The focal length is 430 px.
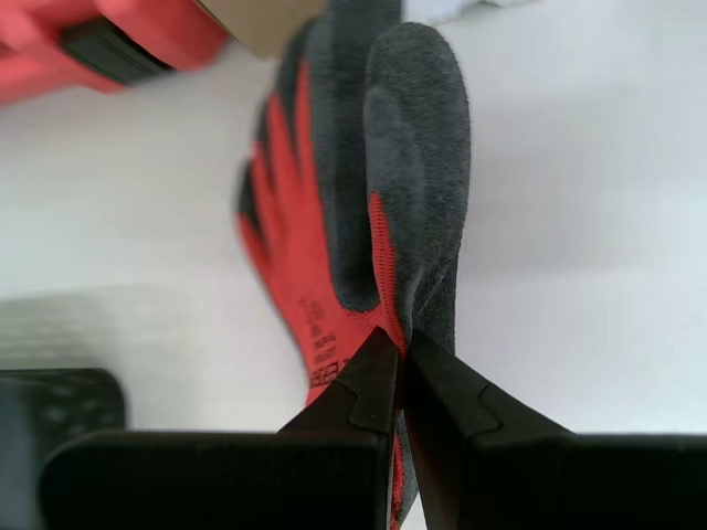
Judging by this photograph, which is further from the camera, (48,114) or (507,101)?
(48,114)

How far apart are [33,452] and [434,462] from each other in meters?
0.199

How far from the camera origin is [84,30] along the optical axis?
191mm

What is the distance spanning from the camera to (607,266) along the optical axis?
0.563 feet

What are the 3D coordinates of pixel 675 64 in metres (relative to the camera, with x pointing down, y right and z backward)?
(-0.079, 0.123, -0.166)

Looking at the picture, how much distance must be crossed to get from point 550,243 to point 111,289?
230 mm

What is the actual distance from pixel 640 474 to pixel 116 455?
43 millimetres

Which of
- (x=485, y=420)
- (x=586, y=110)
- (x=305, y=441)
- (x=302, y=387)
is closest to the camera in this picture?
(x=305, y=441)

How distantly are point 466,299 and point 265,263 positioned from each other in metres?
0.090

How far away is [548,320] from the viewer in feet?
0.582

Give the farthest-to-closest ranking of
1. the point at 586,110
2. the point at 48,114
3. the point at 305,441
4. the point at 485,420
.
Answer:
the point at 48,114
the point at 586,110
the point at 485,420
the point at 305,441

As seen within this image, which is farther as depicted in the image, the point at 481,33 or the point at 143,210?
the point at 143,210

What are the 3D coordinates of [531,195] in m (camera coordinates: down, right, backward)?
(-0.030, 0.072, -0.180)

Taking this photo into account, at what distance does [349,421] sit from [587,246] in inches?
5.91

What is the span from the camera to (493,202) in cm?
18.4

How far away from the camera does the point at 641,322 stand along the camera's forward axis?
168 millimetres

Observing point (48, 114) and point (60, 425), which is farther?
point (48, 114)

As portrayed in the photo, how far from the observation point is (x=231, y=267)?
0.220 metres

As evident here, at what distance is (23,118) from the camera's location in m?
0.262

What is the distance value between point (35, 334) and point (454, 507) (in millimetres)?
285

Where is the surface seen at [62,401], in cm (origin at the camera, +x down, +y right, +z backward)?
(6.4, -14.3, -20.4)

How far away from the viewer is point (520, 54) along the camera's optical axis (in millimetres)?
182

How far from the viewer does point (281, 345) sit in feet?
0.695
